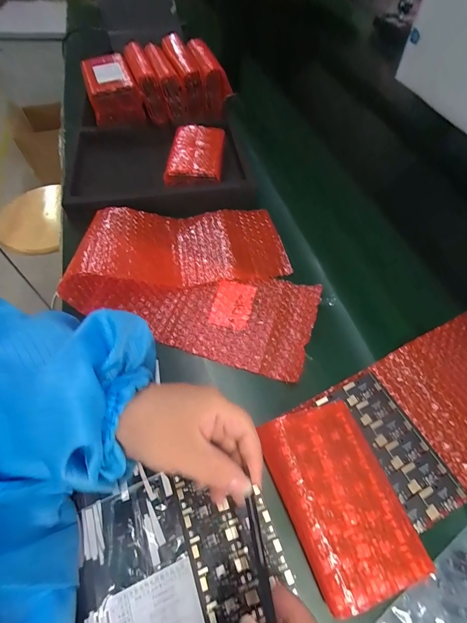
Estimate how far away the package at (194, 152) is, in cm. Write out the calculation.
Edges: (168, 155), (223, 155)
True size ≈ 9.3 cm
Size in pixels = 223 - 168 = 55 px
Focal length ≈ 310 px
Depth = focal length × true size / size in pixels = 310 × 9.3 / 55 = 52.4 cm
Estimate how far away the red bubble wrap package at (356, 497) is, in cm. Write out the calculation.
Edges: (293, 411), (386, 600)
True size ≈ 18.5 cm
Size in pixels = √((386 - 293)² + (600 - 411)²) = 211 px
Depth = focal length × true size / size in pixels = 310 × 18.5 / 211 = 27.2 cm
